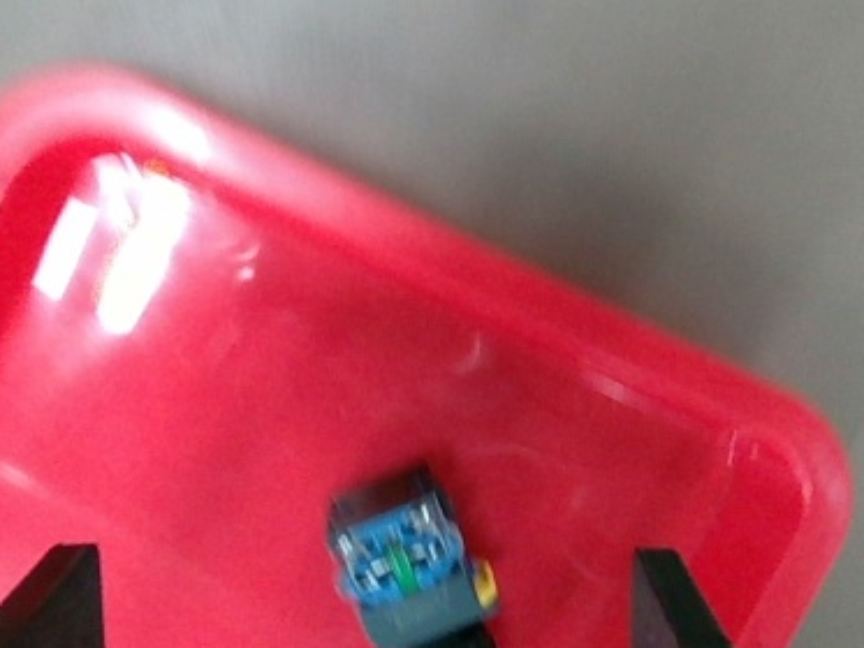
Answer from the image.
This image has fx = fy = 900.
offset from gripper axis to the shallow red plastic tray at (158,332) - 3 inches to the left, 1 inch up.
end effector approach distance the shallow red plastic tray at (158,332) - 4 inches.
